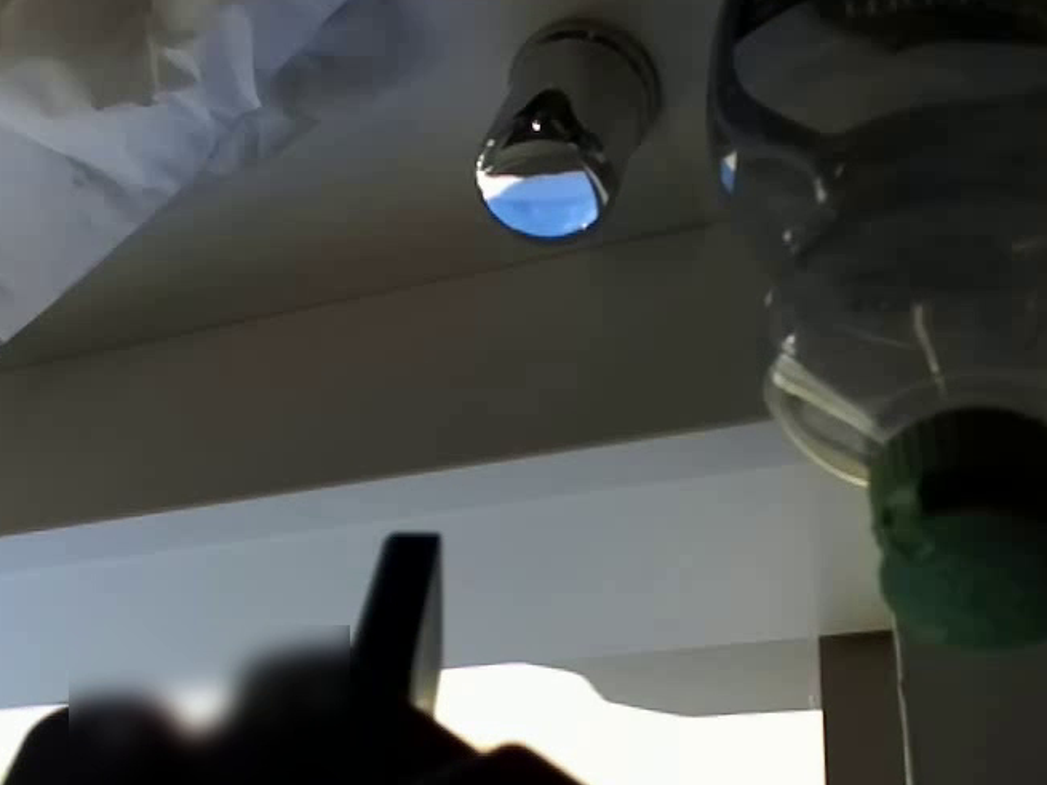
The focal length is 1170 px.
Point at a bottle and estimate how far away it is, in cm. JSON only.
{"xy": [919, 103], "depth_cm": 21.5}
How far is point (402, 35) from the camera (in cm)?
35.9
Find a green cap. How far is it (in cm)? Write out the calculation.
Location: (969, 478)
Endpoints: (967, 410), (993, 648)
Apparent span = √((993 - 967)² + (648 - 410)²) = 239 px
True span ≈ 3.4 cm
Depth = focal length · true span / apparent span = 1170 · 3.4 / 239 = 16.6 cm
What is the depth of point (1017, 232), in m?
0.19
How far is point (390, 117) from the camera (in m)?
0.38
